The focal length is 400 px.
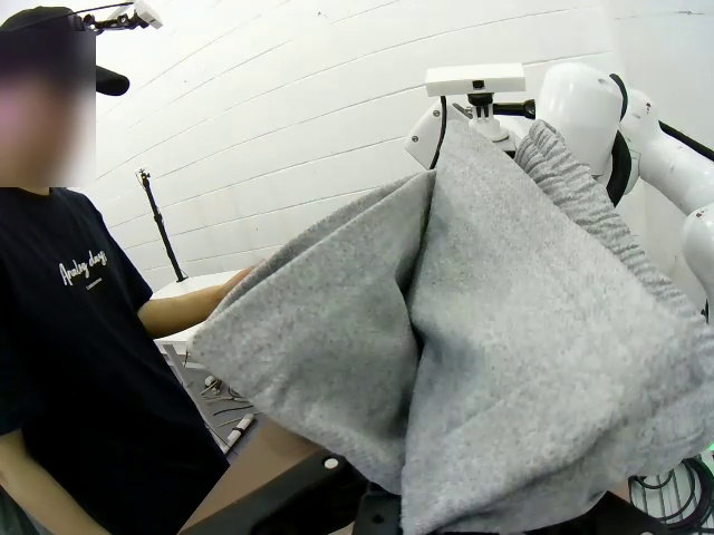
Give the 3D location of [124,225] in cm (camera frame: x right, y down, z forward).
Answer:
(-164.2, -33.4, 252.3)

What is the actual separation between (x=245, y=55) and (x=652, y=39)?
72.40 inches

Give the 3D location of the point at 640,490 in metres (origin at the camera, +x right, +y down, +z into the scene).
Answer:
(0.415, 0.319, 0.423)

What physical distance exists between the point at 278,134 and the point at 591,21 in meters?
1.523

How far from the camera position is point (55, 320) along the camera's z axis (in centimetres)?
40.9

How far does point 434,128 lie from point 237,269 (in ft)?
6.950

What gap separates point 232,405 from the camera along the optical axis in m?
2.211

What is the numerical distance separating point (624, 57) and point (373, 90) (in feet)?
3.603

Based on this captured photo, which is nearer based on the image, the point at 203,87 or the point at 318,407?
the point at 318,407

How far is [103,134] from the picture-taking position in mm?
2246

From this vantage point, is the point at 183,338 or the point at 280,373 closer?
the point at 280,373

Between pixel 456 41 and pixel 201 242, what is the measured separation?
1789 millimetres

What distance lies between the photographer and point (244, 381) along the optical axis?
88 mm

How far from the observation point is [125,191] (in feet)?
7.796

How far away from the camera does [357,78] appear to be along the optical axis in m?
1.637

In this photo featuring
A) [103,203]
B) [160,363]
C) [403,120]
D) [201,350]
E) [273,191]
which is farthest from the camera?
[103,203]

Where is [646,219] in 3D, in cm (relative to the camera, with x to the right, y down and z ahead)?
(120.1, -22.4, 136.7)

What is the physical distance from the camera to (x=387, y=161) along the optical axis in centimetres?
173.9

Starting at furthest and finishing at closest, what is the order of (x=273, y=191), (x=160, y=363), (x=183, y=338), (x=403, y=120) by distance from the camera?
(x=273, y=191), (x=403, y=120), (x=183, y=338), (x=160, y=363)

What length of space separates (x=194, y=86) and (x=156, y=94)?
0.989 ft

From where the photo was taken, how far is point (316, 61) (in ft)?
5.417

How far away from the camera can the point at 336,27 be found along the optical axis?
1.557 metres

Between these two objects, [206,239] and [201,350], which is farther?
[206,239]
